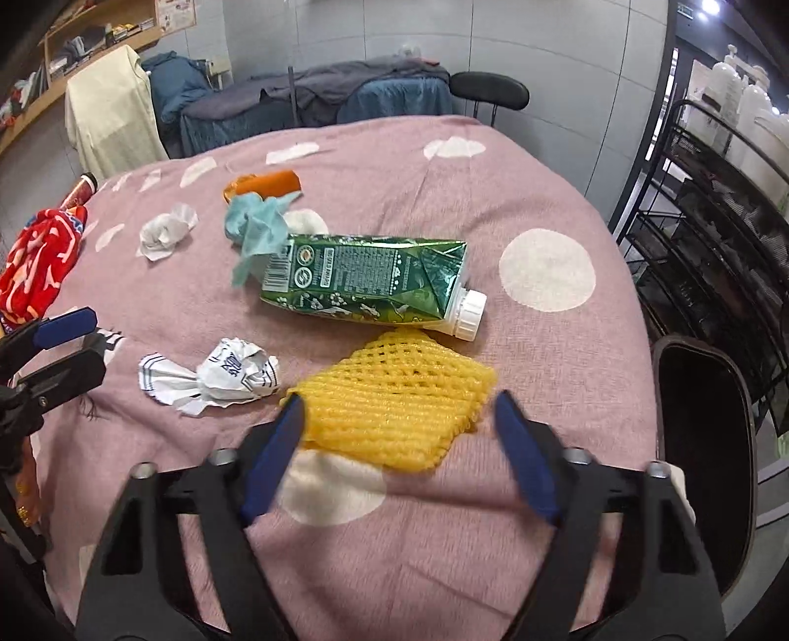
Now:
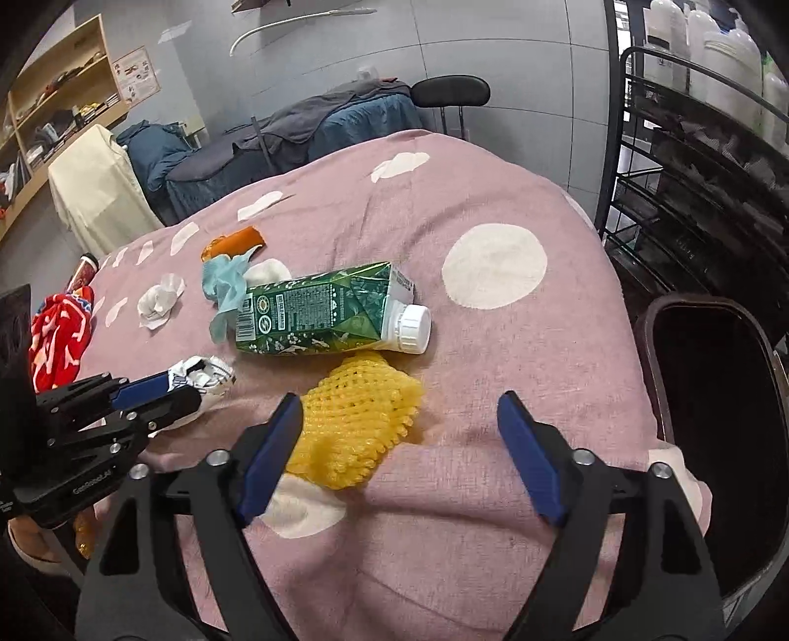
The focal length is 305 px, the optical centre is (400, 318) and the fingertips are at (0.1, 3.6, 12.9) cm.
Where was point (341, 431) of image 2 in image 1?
[398, 411]
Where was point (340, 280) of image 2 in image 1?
[408, 248]
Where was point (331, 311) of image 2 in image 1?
[392, 278]
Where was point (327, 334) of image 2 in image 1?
[382, 301]
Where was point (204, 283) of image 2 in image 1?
[228, 220]
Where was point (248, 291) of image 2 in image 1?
[289, 237]
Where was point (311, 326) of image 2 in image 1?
[364, 289]
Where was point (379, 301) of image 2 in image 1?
[449, 279]
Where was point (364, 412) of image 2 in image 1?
[427, 395]
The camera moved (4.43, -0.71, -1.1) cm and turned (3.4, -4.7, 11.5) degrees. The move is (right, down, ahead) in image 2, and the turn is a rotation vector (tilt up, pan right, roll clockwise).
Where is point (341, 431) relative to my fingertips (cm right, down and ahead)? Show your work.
Match in image 1: (398, 411)
Lens distortion: small
Without the rotation = (398, 411) rotated by (-3.4, 4.7, -11.5) degrees = (444, 428)
Parallax in x = 444 − 341 = 103 px
Pixels from centre = 444 − 400 = 44 px
Depth = (focal length × move right − pixels from centre × move ahead) / parallax = (305 × 4.43 − 44 × (-1.1)) / 103 = (1351.15 − (-48.4)) / 103 = 1399.55 / 103 = 13.6 cm
Right of the camera ≈ -2.8 cm
Down from the camera ≈ 5.4 cm
Offset = (right, down, depth) − fingertips = (-2.8, 5.4, 13.6) − (0.1, 3.6, 12.9) = (-2.9, 1.8, 0.7) cm
Is that point where the fingertips would close? no
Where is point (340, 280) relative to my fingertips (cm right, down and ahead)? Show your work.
Match in image 1: (408, 248)
Lens distortion: small
Without the rotation = (408, 248) rotated by (-3.4, 4.7, -11.5) degrees = (420, 264)
Parallax in x = 420 − 340 = 80 px
Pixels from centre = 420 − 400 = 20 px
Depth = (focal length × move right − pixels from centre × move ahead) / parallax = (305 × 4.43 − 20 × (-1.1)) / 80 = (1351.15 − (-22)) / 80 = 1373.15 / 80 = 17.2 cm
Right of the camera = (x − centre x) × depth / focal length = (340 − 400) × 17.2 / 305 = -3.4 cm
Down from the camera = (y − centre y) × depth / focal length = (280 − 318) × 17.2 / 305 = -2.1 cm
Offset = (right, down, depth) − fingertips = (-3.4, -2.1, 17.2) − (0.1, 3.6, 12.9) = (-3.5, -5.7, 4.3) cm
Is that point where the fingertips would close? no
